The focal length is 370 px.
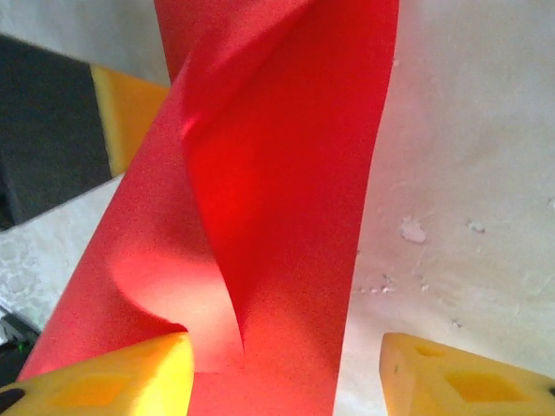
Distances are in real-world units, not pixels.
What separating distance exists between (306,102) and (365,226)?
4.1cm

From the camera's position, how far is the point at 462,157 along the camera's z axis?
89mm

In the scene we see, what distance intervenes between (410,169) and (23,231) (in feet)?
1.136

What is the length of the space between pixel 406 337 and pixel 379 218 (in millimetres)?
36

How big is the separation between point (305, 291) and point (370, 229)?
0.028m

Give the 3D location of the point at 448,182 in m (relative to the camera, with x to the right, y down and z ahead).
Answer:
(0.044, -0.007, 0.093)

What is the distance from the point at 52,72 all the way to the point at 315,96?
0.252 ft

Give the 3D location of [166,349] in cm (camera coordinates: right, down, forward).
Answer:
(-2.4, 3.1, 8.0)

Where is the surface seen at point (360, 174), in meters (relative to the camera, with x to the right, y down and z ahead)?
(0.024, -0.010, 0.105)

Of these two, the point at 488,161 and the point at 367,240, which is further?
the point at 367,240

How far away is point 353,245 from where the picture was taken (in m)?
0.108

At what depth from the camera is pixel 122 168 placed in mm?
122

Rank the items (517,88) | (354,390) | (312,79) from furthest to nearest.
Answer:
(354,390) → (312,79) → (517,88)

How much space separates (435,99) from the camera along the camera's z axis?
0.296 feet

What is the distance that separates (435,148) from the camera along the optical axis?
9.3cm

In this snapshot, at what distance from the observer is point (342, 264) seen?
110mm

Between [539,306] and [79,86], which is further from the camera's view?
[79,86]

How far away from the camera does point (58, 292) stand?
1.010ft

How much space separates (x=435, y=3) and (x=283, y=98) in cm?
4.5

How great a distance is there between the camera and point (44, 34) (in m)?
0.210

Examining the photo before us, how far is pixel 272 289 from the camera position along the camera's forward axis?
0.120m

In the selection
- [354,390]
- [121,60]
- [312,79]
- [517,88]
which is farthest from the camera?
[121,60]

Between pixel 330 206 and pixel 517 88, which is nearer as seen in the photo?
pixel 517 88
